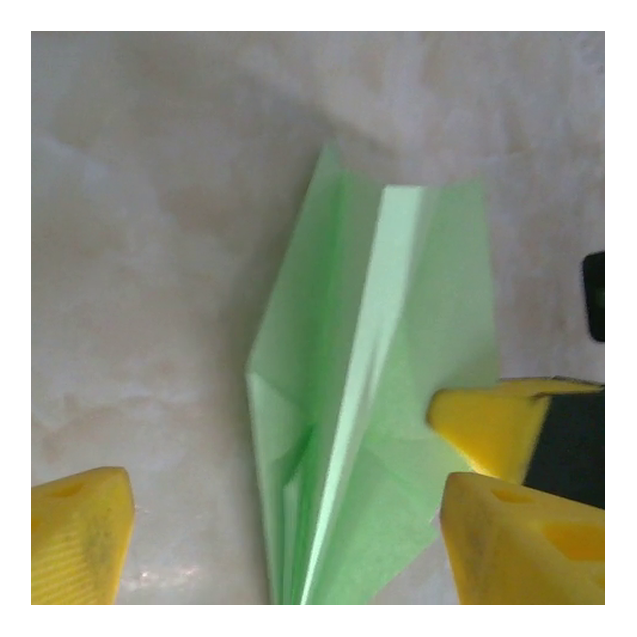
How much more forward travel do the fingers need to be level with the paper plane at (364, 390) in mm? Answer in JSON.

{"result_mm": 77}

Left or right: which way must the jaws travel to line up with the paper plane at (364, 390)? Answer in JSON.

{"result": "right"}

